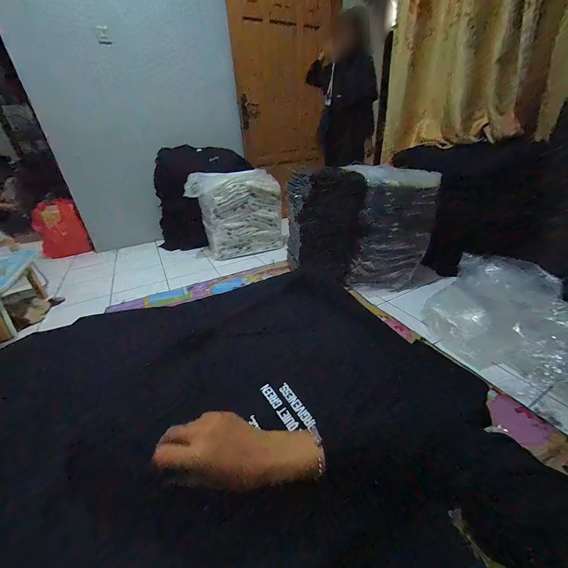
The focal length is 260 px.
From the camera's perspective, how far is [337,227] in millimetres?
1263

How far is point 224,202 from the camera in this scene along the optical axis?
5.414ft

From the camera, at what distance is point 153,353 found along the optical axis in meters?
0.56

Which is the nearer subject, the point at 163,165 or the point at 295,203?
the point at 295,203

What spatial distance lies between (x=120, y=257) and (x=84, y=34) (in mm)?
1388

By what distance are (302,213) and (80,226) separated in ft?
6.31

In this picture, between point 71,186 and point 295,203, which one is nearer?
point 295,203

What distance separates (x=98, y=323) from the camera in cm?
51.3

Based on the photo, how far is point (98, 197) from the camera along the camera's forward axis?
6.675ft

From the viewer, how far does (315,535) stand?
0.38 meters

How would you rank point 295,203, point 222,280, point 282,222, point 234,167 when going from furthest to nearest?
point 234,167 > point 282,222 > point 222,280 > point 295,203

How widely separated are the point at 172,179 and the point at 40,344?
1.94 meters

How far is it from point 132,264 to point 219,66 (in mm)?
1571

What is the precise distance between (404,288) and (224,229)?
1.17 m

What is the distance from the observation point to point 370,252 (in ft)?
4.23

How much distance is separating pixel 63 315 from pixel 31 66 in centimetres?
148.0

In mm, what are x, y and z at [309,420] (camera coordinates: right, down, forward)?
(38, 207, 390)

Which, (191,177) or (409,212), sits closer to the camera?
(409,212)

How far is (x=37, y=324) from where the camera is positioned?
127.7cm

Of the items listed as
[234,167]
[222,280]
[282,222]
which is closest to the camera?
[222,280]

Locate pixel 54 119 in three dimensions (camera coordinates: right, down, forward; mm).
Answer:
(-1516, -1088, 1699)

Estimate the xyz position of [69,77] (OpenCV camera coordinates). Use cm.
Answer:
(-134.1, -129.0, 160.7)

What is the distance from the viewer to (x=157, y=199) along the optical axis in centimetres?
211.5
